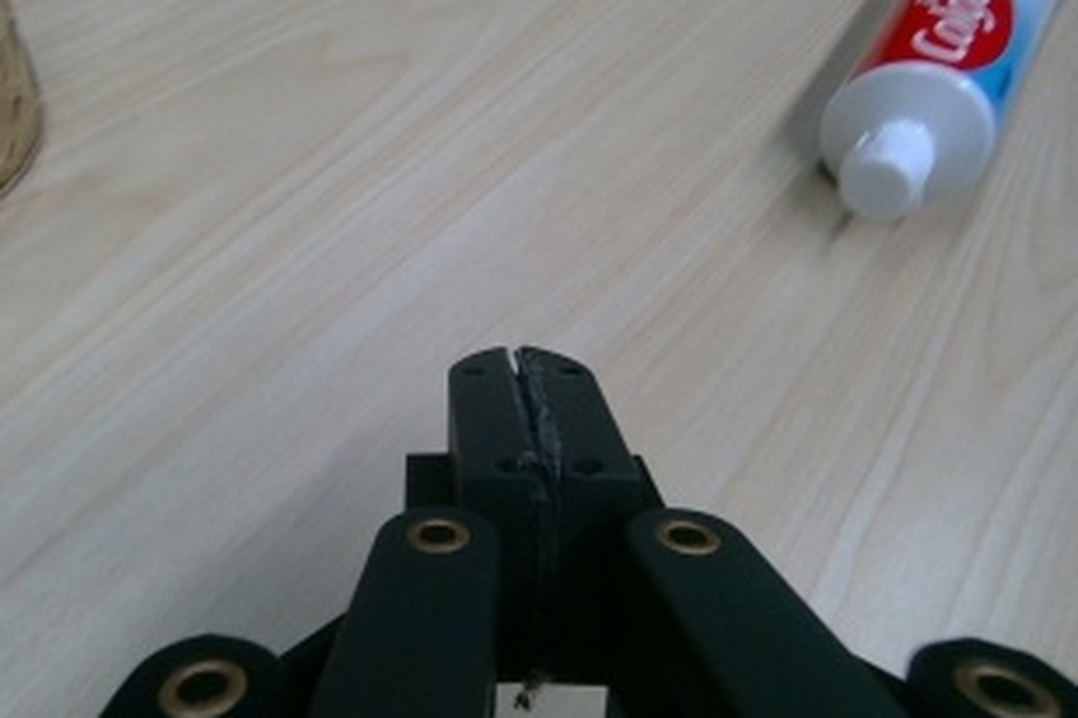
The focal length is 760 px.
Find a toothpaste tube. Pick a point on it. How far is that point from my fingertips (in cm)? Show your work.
Where the fingertips would meet: at (513, 411), depth ≈ 11.4 cm
Toothpaste tube: at (915, 113), depth ≈ 17.8 cm
Forward = object depth − fingertip depth = 17.8 − 11.4 = 6.4 cm
Right of the fingertips ≈ 10.1 cm
Down from the fingertips ≈ -6.6 cm
Total distance = √(forward² + right² + down²) = √(6.4² + 10.1² + (-6.6)²) = 13.7 cm
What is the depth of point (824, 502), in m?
0.15
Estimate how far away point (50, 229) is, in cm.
16.5
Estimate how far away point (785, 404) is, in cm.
16.5
